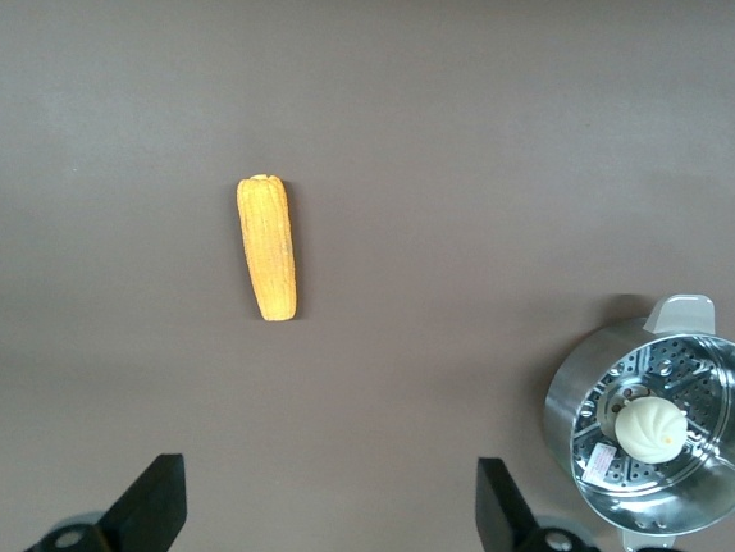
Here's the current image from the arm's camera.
Q: What is the distance between the camera and the point at (x=474, y=432)? Give it in millimeters.
A: 606mm
Q: How far back from the lens is the point at (x=256, y=544)? Give it in millimeters.
A: 618mm
Q: Along the viewing direction, how far away is the point at (x=78, y=492)? Give it in millimeters.
A: 594mm
